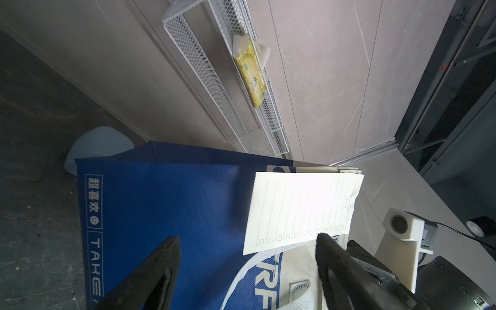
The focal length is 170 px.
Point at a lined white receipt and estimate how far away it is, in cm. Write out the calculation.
Pixel: (300, 212)
Endpoints: (302, 242), (304, 173)
Size in pixels = sqrt((304 - 302)^2 + (242 - 173)^2) = 69 px
Actual size ≈ 7.0 cm
Distance from the camera = focal length * actual size / size in pixels = 170 * 7.0 / 69 = 17.2 cm
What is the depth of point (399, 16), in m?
0.444
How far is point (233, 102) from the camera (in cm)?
55.1
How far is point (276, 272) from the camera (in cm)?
19.3
